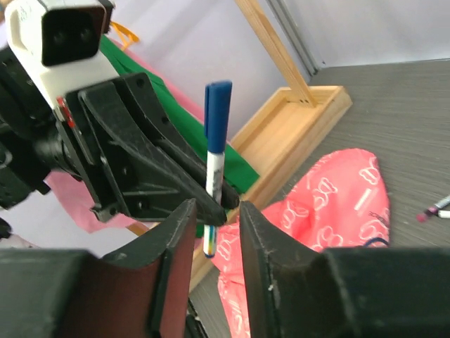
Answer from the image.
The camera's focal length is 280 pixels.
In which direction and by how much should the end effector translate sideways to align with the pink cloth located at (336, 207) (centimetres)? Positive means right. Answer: 18.4
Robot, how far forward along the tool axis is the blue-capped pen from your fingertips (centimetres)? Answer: 3.7
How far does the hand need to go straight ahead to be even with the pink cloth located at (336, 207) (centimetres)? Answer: 15.5
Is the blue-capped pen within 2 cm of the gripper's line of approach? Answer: nope
